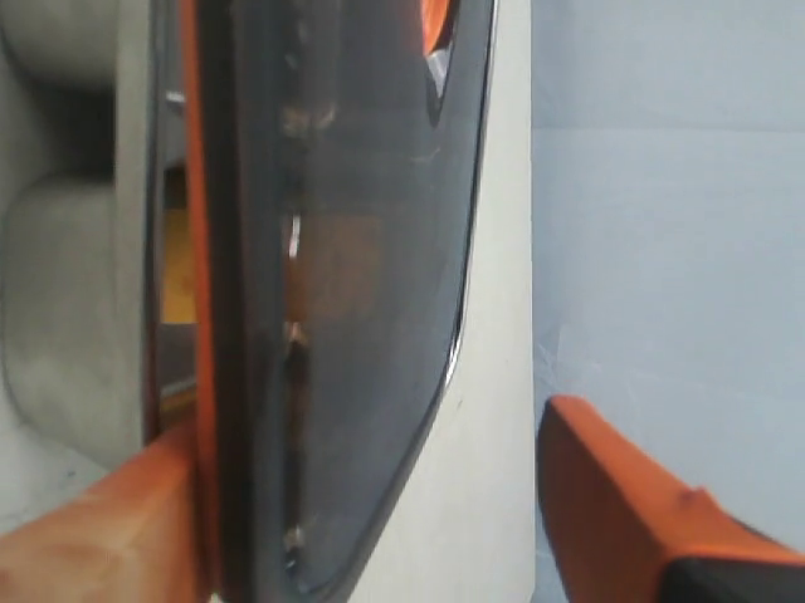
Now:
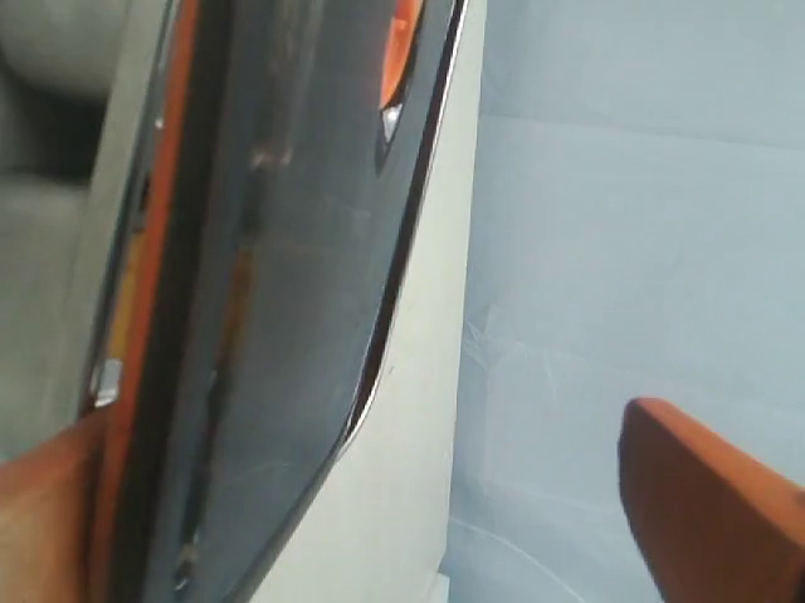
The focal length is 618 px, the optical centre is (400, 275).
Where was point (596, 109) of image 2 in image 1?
[657, 110]
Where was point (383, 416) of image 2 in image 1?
[452, 452]
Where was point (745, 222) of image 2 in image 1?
out of view
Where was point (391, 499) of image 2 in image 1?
[469, 538]
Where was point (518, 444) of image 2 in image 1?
hidden
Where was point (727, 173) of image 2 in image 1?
out of view
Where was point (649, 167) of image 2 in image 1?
[722, 166]
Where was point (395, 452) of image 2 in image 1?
[469, 489]
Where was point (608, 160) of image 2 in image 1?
[675, 162]
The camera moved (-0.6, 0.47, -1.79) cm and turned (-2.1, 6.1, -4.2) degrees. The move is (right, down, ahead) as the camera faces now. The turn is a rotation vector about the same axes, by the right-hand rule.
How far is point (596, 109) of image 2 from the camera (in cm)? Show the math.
In image 1: (657, 110)
Lens distortion: small
With the camera's turn undone = (657, 110) rotated by (2.1, -6.1, 4.2) degrees = (597, 109)
Shift in x = 597 − 596 = 1 px, too small to triangulate
Depth ≈ 54.1 cm
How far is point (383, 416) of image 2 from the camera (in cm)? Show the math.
In image 1: (452, 452)
Lens distortion: small
With the camera's turn undone = (452, 452) rotated by (2.1, -6.1, 4.2) degrees = (374, 428)
Shift in y = 428 − 416 = 12 px
Pixels from centre = 428 − 275 = 153 px
Depth = (focal length × move down − pixels from centre × move ahead) / shift = (618 × 0.47 − 153 × (-1.79)) / 12 = (290.46 − (-273.87)) / 12 = 564.33 / 12 = 47.0 cm
